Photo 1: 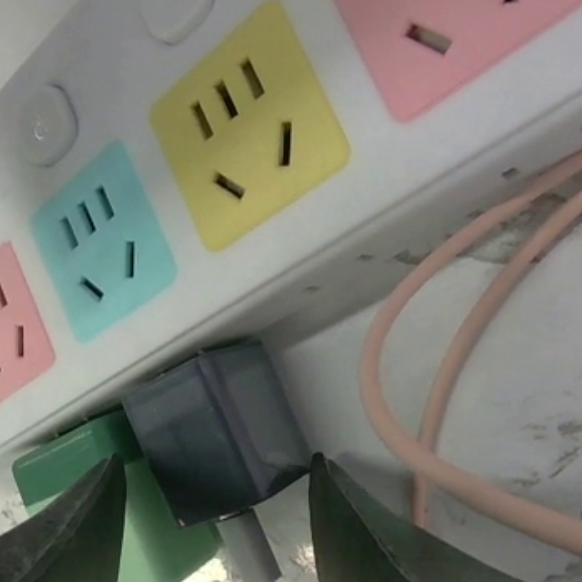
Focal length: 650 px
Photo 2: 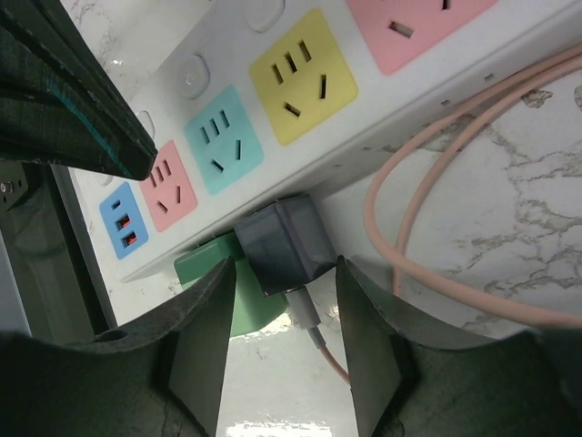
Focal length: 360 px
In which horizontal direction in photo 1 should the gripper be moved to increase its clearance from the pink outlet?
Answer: left
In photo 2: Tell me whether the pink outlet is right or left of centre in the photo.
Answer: right
